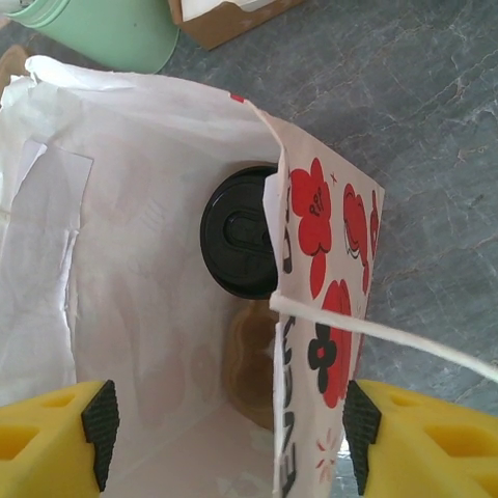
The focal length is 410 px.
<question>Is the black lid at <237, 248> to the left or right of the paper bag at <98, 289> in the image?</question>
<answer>right</answer>
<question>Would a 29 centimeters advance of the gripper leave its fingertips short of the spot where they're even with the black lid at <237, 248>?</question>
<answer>no</answer>
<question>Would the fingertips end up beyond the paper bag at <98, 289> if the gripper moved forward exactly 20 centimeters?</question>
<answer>yes</answer>
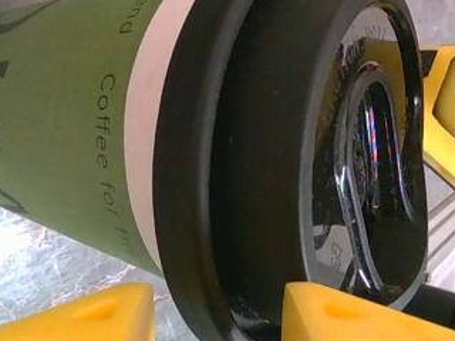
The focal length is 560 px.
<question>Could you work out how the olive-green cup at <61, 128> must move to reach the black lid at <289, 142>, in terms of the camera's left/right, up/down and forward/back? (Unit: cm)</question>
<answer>right 4.1 centimeters; down 0.1 centimeters; back 2.4 centimeters</answer>
